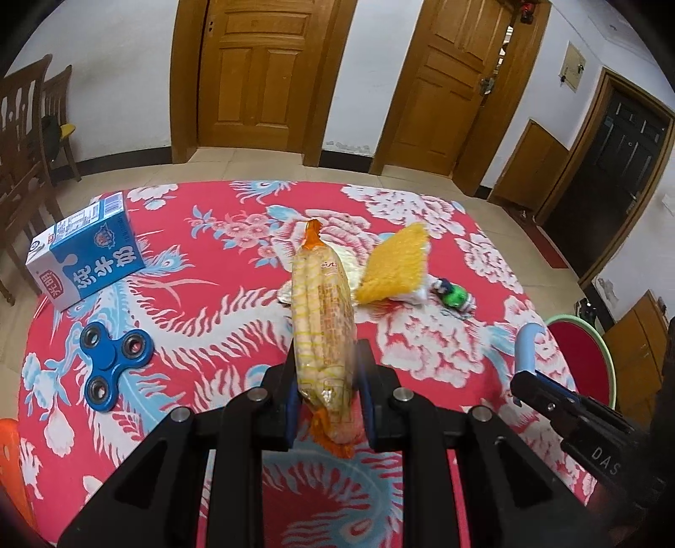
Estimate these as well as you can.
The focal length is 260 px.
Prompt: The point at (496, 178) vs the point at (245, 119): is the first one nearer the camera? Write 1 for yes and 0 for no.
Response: 0

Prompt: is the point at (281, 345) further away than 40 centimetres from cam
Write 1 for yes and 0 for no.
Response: 0

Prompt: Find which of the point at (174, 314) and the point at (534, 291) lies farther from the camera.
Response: the point at (534, 291)

